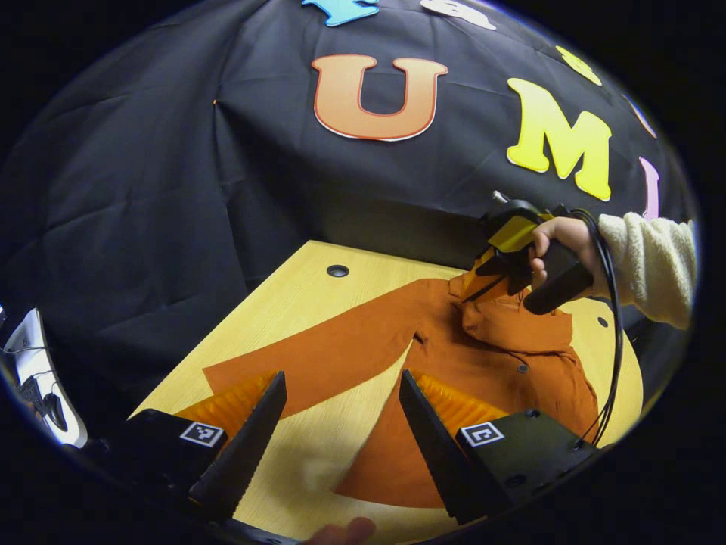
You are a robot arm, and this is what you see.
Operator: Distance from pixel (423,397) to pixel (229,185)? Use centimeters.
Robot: approx 72.1 cm
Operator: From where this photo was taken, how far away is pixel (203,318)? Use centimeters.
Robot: Roughly 64.8 cm from the viewpoint.
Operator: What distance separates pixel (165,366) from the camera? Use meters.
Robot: Close to 0.575 m.
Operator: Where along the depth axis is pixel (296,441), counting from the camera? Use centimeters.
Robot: 20.8 cm or so.
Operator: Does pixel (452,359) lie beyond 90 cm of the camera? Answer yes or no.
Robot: no
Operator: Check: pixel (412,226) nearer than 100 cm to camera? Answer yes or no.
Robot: yes
